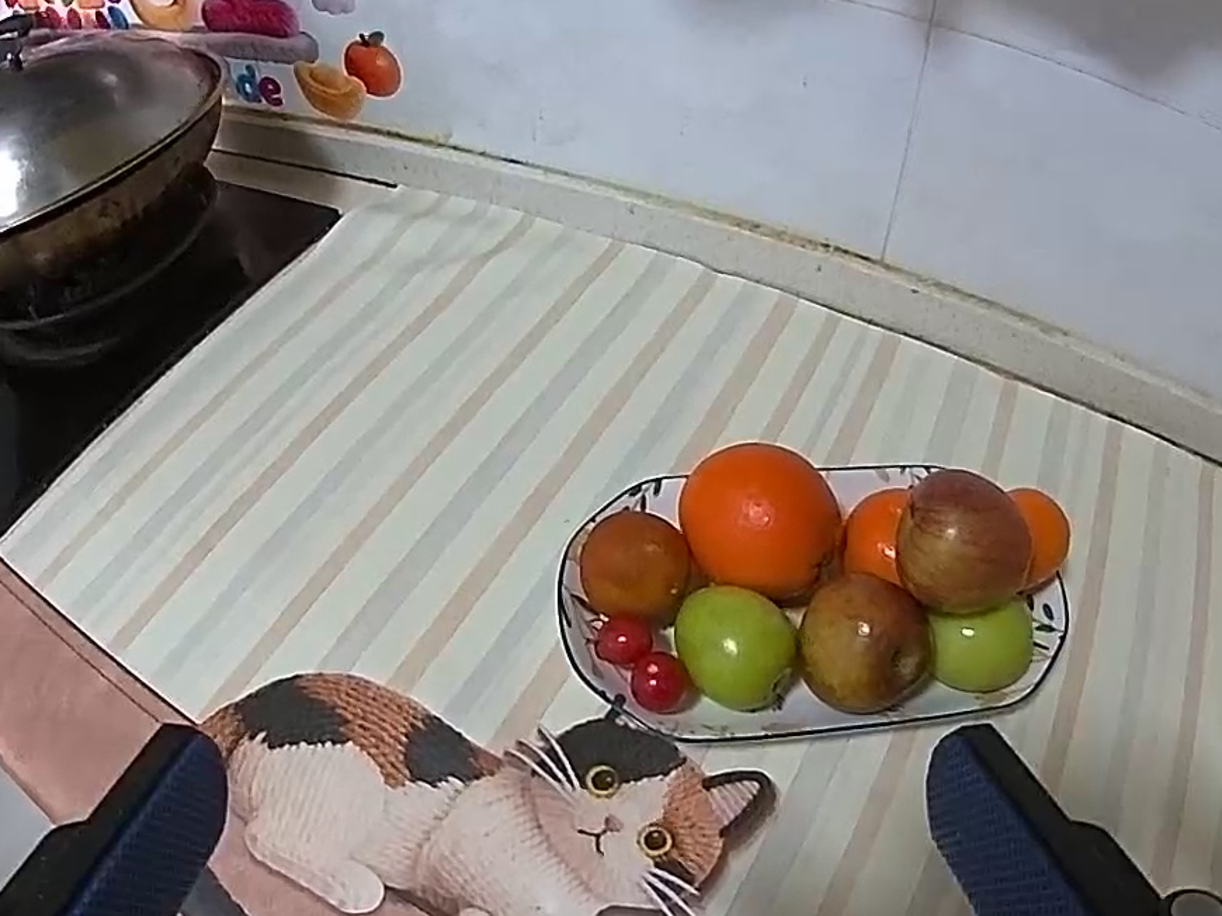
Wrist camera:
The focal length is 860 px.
Question: What width must the gripper clear to close on the green apple located at (733, 638)?
Answer: Something like 59 mm.

Question: the dull brownish-orange round fruit located at (632, 562) how wide
Answer: About 55 mm across.

